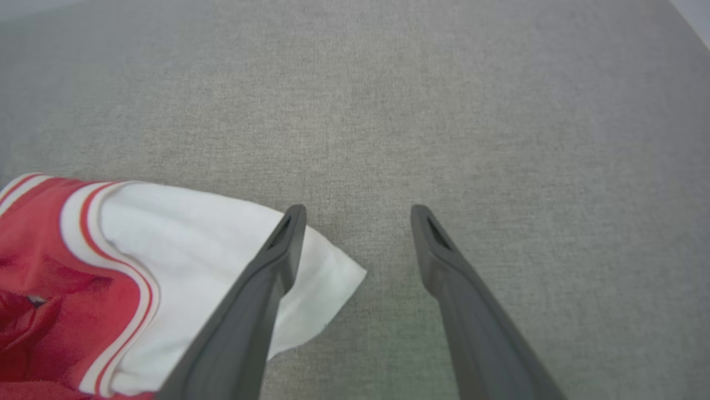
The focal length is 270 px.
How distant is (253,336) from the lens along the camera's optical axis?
64 millimetres

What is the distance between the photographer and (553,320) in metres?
0.129

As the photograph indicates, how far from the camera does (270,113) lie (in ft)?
0.590

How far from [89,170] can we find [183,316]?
0.435 ft

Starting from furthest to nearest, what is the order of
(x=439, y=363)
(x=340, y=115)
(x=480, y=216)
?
(x=340, y=115), (x=480, y=216), (x=439, y=363)

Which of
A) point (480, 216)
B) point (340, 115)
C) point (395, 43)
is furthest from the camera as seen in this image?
point (395, 43)

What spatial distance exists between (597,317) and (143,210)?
221mm

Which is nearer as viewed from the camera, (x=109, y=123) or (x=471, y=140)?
(x=471, y=140)

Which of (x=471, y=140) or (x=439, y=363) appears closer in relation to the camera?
(x=439, y=363)

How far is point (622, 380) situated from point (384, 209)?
140 mm

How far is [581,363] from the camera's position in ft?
0.401

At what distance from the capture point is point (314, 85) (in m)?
0.186

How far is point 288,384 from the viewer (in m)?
0.128

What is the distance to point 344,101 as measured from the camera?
17.9cm

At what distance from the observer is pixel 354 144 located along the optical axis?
0.546ft

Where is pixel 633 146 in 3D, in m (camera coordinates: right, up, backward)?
(0.173, 0.031, -0.160)

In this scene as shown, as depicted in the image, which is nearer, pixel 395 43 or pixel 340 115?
pixel 340 115

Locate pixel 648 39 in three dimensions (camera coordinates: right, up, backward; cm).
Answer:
(23.4, 12.5, -19.8)

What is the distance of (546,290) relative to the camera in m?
0.134

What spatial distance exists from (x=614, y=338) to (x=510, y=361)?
121 millimetres

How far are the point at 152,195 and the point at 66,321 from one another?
0.088 meters

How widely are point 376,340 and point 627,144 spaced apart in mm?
191

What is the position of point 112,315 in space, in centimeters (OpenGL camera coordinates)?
(-12.0, -5.9, -13.0)
